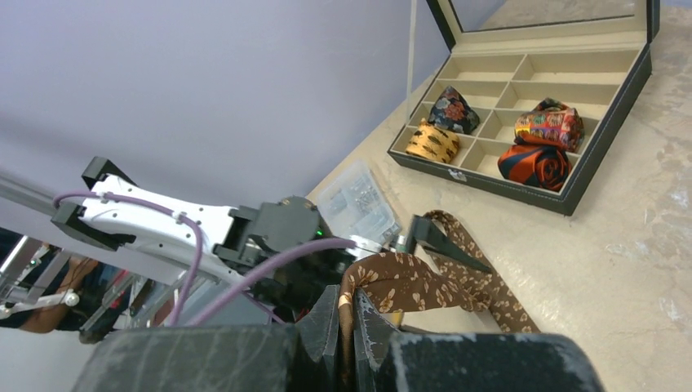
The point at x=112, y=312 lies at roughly 1.490 m from the camera.
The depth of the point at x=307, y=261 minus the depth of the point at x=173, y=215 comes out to -0.074 m.
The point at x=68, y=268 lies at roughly 1.466 m from the camera.
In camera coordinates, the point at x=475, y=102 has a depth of 0.671 m.
